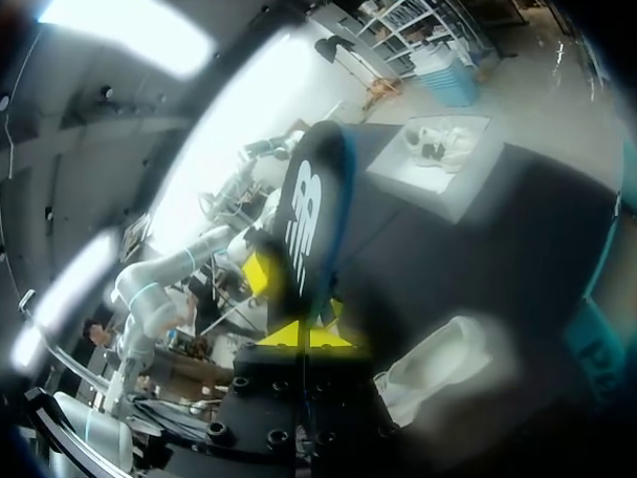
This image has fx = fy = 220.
Q: Where along the depth axis is the spot at <427, 294>, counting from the camera? Report lengths in m. Answer in JSON.
A: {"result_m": 0.41}
Q: Along the viewing direction, how far away is the spot at <335, 64>? Report lengths in m. Answer in JSON.
A: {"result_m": 3.58}
Q: Along the viewing direction, how far away is the spot at <410, 248>? Report lengths in m. Answer in JSON.
A: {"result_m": 0.52}
Q: What distance separates the spot at <165, 188> from the camera? Report lengths in m. Answer in JSON.
A: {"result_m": 4.03}
Q: What's the range from the camera to the spot at <184, 124>? Report lengths in m. Answer in JSON.
A: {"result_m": 3.45}
Q: Tell which is farther away: the spot at <412, 95> or the spot at <141, 284>. Answer in JSON.
A: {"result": "spot at <412, 95>"}
Q: From the spot at <141, 284>, how far is the spot at <427, 294>? Report lengths in m. Answer in JSON.
A: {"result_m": 0.69}
Q: How far apart, point to point, are the spot at <412, 95> and the spot at <335, 64>? Report lengths in m. Answer in JSON.
A: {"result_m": 1.83}
